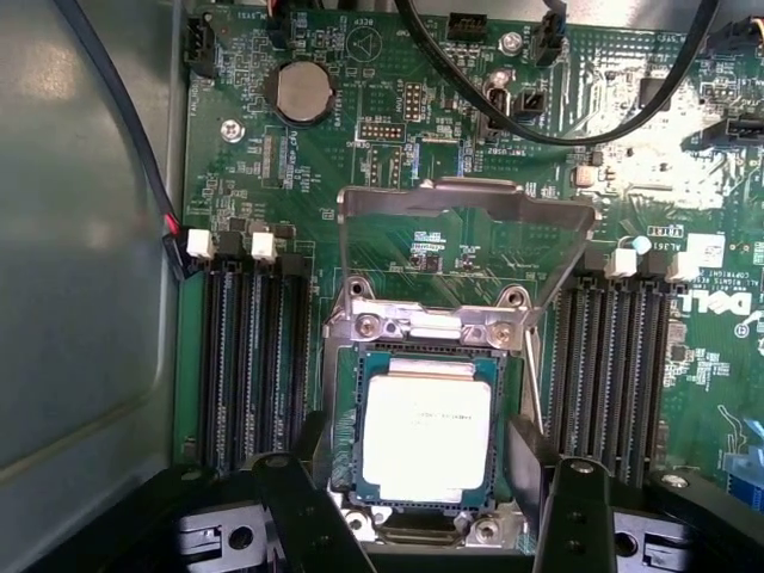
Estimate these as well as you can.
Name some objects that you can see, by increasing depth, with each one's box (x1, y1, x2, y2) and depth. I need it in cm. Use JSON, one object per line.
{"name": "silver screw", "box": [661, 474, 689, 488], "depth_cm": 9.2}
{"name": "silver screw", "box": [265, 455, 289, 468], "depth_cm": 9.6}
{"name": "black cable", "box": [54, 0, 179, 234], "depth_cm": 11.8}
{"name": "black cable", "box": [395, 0, 721, 147], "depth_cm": 14.7}
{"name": "black connector", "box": [703, 16, 764, 55], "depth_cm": 14.9}
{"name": "black connector", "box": [530, 11, 567, 68], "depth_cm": 15.0}
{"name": "black connector", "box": [184, 14, 216, 79], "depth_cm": 15.5}
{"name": "black connector", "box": [162, 227, 199, 282], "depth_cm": 15.6}
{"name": "black connector", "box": [512, 90, 546, 122], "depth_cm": 15.7}
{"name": "black connector", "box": [446, 13, 487, 42], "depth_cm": 15.9}
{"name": "silver screw", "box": [356, 315, 380, 337], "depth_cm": 16.1}
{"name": "black memory slot", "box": [285, 277, 309, 446], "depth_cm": 16.1}
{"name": "silver screw", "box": [499, 32, 523, 56], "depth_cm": 16.2}
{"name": "black memory slot", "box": [547, 290, 574, 451], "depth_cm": 16.3}
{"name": "black memory slot", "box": [560, 290, 589, 455], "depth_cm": 16.4}
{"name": "silver screw", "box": [221, 119, 245, 143], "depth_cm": 16.4}
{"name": "black memory slot", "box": [575, 286, 604, 456], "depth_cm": 16.4}
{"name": "green motherboard", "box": [174, 5, 764, 486], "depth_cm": 16.4}

